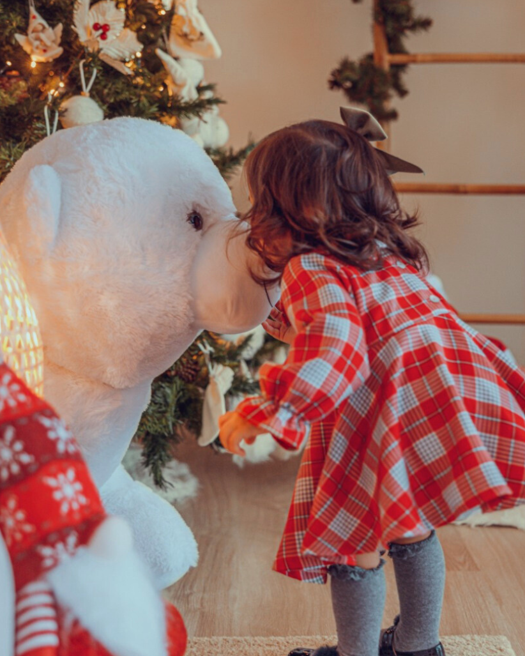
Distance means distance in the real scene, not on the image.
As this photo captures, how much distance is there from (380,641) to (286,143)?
0.72 metres

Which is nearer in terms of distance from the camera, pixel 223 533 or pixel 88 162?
pixel 88 162

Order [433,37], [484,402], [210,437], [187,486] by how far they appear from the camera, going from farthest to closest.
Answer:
[433,37] → [187,486] → [210,437] → [484,402]

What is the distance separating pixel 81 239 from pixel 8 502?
567 mm

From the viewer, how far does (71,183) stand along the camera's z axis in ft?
3.74

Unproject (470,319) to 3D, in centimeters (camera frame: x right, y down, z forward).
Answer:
(53, -2, 221)

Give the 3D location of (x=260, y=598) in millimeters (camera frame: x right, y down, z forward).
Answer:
(-3, 453, 1447)

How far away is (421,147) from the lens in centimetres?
259

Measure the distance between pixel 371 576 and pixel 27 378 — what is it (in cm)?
51

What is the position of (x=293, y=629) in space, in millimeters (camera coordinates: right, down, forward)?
(48, 468, 1340)

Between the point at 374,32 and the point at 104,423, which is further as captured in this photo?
the point at 374,32

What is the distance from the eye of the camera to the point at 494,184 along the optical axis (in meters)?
2.49

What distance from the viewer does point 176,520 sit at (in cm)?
134

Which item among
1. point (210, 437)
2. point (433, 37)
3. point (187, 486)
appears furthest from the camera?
point (433, 37)

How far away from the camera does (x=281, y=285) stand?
111cm

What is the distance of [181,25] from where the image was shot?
1.62m

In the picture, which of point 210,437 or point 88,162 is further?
point 210,437

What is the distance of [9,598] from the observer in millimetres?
558

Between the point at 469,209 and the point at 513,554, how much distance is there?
4.10ft

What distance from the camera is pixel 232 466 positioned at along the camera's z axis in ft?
7.23

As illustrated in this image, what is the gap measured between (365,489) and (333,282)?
0.84 feet

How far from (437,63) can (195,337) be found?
160 centimetres

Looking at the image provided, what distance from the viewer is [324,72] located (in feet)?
8.54
